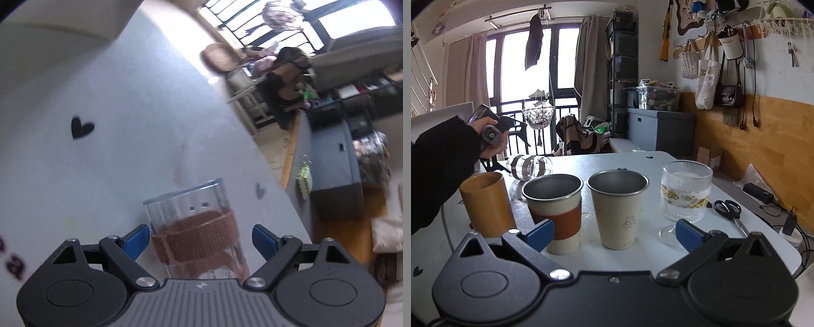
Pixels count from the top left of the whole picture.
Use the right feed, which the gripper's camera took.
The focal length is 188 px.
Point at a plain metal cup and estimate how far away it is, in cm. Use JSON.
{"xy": [618, 207], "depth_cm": 22.4}
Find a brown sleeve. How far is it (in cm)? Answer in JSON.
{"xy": [568, 223], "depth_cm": 22.8}
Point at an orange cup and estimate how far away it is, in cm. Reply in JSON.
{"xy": [486, 202], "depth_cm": 19.1}
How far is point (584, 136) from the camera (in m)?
1.673
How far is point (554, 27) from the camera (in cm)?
197.2
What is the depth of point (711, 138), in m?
1.218
